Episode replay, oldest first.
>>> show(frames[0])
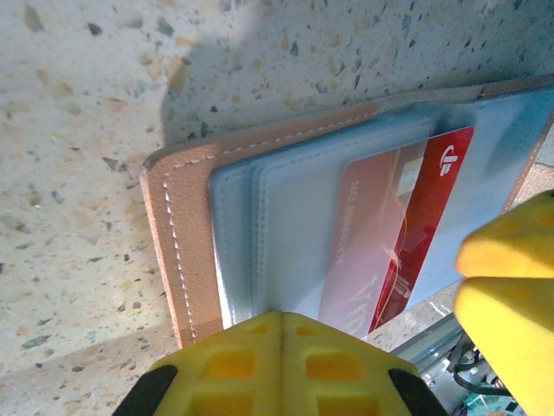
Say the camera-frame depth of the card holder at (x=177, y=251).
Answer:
6.8 cm
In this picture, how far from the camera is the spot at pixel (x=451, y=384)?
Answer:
43.7 cm
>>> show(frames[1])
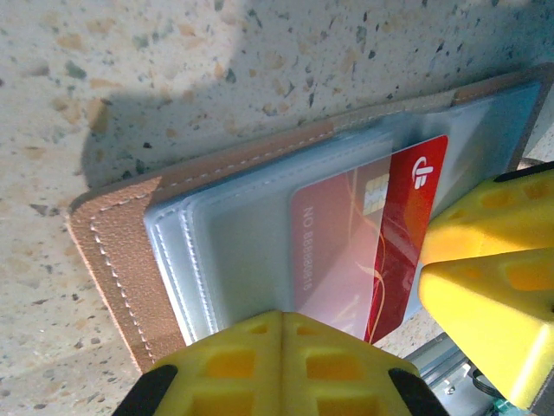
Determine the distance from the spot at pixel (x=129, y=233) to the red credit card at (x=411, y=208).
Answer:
7.9 cm
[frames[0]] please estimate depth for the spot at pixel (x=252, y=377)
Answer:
6.1 cm
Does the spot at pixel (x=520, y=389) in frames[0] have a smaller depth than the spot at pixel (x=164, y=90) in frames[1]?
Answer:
No
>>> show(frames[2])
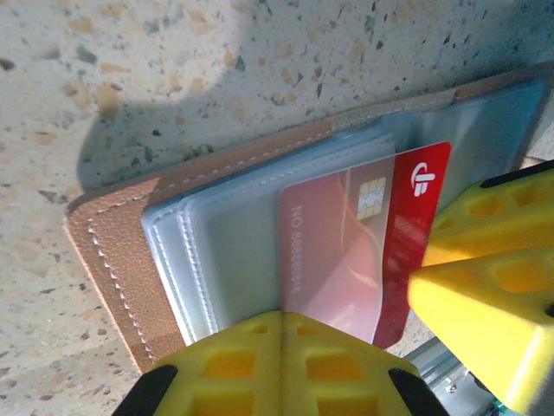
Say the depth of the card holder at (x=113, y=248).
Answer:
6.4 cm
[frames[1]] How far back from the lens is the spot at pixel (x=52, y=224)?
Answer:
5.9 cm
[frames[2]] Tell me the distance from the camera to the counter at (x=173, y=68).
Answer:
5.8 cm
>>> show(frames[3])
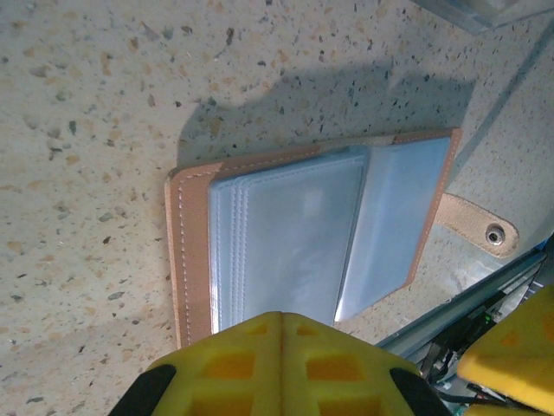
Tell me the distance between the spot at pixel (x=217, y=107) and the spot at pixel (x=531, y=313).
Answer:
11.8 cm
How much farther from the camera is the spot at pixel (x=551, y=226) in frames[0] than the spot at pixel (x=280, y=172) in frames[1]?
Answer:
3.4 cm
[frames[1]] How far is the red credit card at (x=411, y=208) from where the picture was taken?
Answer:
10.2 cm
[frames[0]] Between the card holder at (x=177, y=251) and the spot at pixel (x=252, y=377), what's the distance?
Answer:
2.8 cm
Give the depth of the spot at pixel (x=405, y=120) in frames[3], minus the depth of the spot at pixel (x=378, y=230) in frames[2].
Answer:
6.3 cm
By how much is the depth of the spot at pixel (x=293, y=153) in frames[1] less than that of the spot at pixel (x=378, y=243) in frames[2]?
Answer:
2.2 cm
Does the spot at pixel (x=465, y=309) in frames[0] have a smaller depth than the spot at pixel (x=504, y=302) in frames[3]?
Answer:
Yes
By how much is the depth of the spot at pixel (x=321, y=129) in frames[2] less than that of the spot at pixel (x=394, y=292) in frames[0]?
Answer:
5.0 cm
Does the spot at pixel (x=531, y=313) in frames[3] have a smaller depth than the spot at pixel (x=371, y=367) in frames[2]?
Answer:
No
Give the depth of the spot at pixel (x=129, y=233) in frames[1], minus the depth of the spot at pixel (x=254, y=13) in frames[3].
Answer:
-2.8 cm
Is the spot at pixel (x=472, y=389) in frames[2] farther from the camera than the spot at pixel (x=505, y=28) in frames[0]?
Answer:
Yes
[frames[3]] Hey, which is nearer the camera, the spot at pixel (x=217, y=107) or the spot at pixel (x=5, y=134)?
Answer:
The spot at pixel (x=5, y=134)
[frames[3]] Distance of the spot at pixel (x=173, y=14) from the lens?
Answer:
8.0 cm
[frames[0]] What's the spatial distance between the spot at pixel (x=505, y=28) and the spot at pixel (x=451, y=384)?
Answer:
46.7 cm
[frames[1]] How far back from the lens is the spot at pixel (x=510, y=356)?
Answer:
8.5 cm
